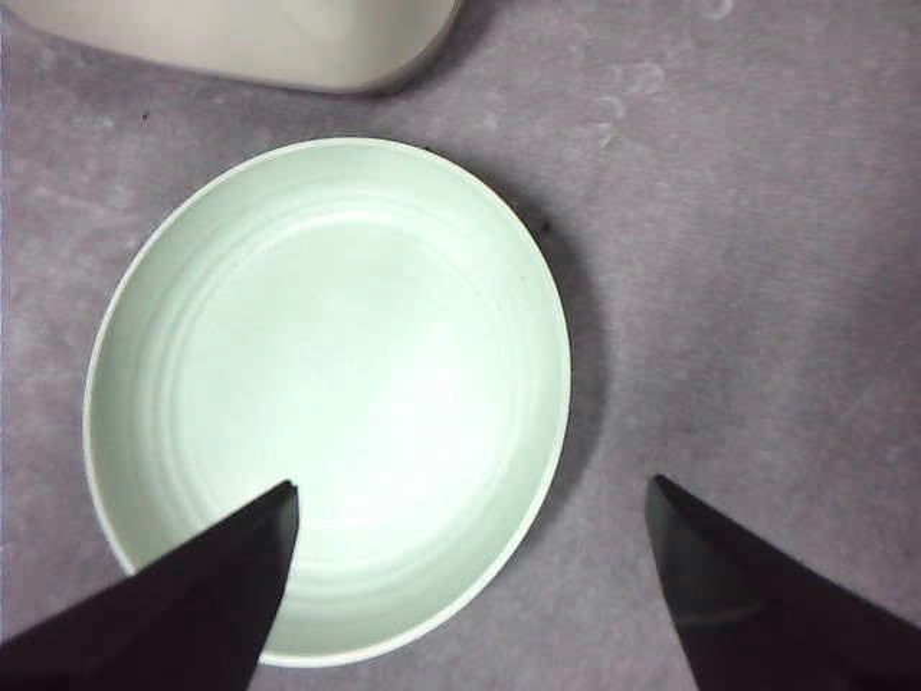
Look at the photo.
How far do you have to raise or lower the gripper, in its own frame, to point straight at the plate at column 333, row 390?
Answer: Down: 4.4 cm
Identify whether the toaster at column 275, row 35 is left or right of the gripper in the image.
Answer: Left
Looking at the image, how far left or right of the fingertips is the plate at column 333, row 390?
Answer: Left: 5.9 cm
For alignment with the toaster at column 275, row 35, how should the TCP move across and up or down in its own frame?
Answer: Left: 7.6 cm and up: 9.2 cm
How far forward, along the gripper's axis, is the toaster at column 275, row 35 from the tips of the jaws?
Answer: 17.1 cm
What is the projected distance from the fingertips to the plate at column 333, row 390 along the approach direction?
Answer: 14.1 cm
